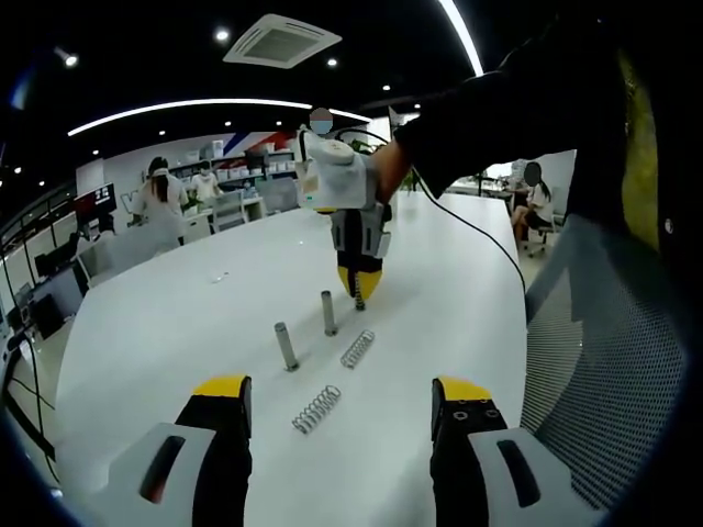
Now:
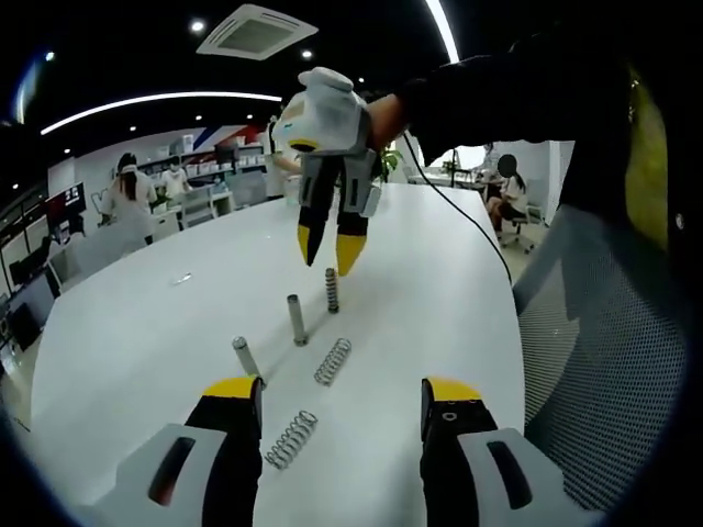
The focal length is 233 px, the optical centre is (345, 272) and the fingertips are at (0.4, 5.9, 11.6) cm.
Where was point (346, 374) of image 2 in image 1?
[369, 360]
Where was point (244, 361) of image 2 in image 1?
[282, 343]
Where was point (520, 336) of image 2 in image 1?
[527, 338]
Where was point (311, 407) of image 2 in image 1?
[336, 384]
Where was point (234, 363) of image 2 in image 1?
[270, 348]
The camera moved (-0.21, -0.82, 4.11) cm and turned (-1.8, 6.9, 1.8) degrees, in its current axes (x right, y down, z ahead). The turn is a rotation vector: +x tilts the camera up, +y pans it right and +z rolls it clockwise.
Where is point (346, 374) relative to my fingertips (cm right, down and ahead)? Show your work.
Same point in image 1: (369, 360)
Lens distortion: too large to triangulate
Depth by eye ≈ 20.2 cm
Right of the camera ≈ 0.0 cm
Down from the camera ≈ 9.5 cm
Offset = (right, down, depth) − fingertips = (0.0, 9.5, 20.2) − (0.4, 5.9, 11.6) = (-0.4, 3.6, 8.6) cm
If I closed now, would that point be between the fingertips? no
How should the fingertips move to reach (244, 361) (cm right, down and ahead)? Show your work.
Same point in image 1: (282, 343)
Lens distortion: too large to triangulate
Depth by eye ≈ 16.7 cm
Right of the camera ≈ -8.3 cm
Down from the camera ≈ 7.3 cm
Offset = (right, down, depth) − fingertips = (-8.3, 7.3, 16.7) − (0.4, 5.9, 11.6) = (-8.7, 1.4, 5.1) cm
If I closed now, would that point be between the fingertips? no
